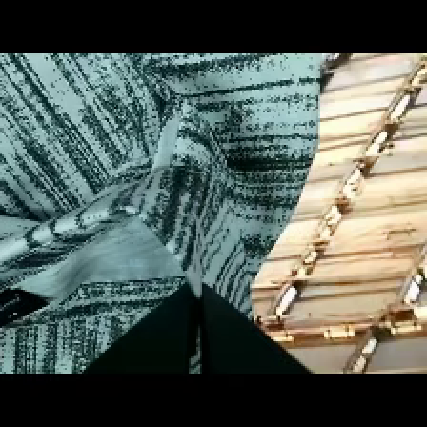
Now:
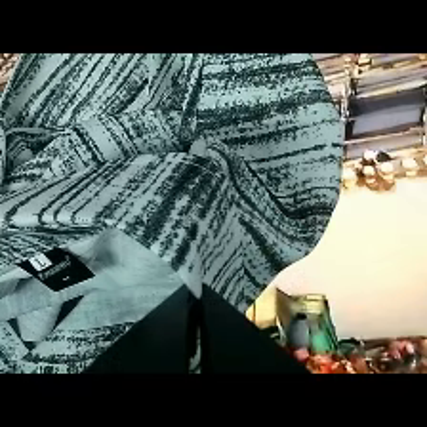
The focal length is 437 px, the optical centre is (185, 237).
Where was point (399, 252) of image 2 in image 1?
[386, 199]
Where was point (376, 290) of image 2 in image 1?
[359, 241]
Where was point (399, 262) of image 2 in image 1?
[385, 209]
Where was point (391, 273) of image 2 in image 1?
[376, 222]
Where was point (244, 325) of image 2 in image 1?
on the gripper
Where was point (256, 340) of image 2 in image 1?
on the gripper
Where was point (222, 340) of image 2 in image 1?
on the gripper
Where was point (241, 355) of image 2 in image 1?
on the gripper
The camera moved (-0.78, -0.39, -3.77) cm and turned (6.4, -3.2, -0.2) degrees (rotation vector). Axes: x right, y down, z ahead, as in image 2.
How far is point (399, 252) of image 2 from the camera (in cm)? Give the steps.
In image 1: (386, 199)
Lens distortion: small
Corrected for the turn = (386, 199) rotated by (-6.4, 3.2, 0.2) degrees = (416, 248)
Disparity in x = 416 - 399 = 17 px
Pixels from centre = 416 - 185 = 231 px
Depth = (focal length * move right - pixels from centre * move ahead) / disparity = (437 * (-0.78) - 231 * (-3.77)) / 17 = (-340.86 - (-870.87)) / 17 = 530.01 / 17 = 31.2 cm
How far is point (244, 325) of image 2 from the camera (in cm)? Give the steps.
In image 1: it moves with the camera, so can't triangulate
Depth by eye ~ 10.8 cm
